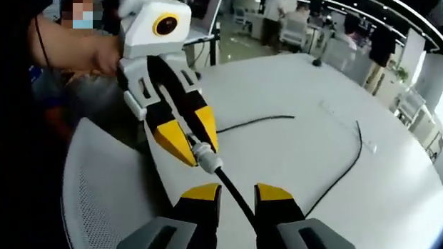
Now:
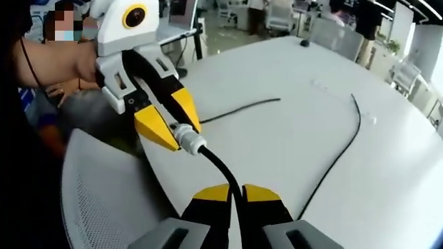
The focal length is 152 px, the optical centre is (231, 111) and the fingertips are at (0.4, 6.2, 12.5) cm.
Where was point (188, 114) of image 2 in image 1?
[209, 133]
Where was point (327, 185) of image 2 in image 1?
[324, 206]
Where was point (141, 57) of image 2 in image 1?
[167, 66]
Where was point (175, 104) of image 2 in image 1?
[197, 121]
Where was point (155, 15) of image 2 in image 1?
[186, 26]
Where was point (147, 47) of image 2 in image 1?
[173, 56]
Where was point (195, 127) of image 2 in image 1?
[213, 146]
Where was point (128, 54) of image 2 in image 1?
[154, 61]
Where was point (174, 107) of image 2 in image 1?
[196, 124]
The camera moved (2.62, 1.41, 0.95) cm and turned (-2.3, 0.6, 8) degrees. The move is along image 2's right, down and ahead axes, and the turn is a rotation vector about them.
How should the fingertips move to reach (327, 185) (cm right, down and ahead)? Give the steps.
Match in image 1: (324, 206)
Lens distortion: too large to triangulate
Depth by eye ≈ 24.2 cm
Right of the camera ≈ 20.0 cm
Down from the camera ≈ 15.5 cm
From the fingertips = (right, down, depth) - fingertips = (20.0, 15.5, 24.2) - (0.4, 6.2, 12.5) = (19.6, 9.3, 11.7) cm
Between the fingers? no
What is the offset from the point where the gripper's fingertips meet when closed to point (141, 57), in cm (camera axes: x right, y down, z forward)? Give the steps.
Match in image 1: (167, 66)
Lens distortion: too large to triangulate
Depth by eye ≈ 15.0 cm
Right of the camera ≈ -10.8 cm
Down from the camera ≈ -6.5 cm
From the fingertips = (right, down, depth) - fingertips = (-10.8, -6.5, 15.0) - (0.4, 6.2, 12.5) = (-11.2, -12.7, 2.5) cm
Between the fingers? no
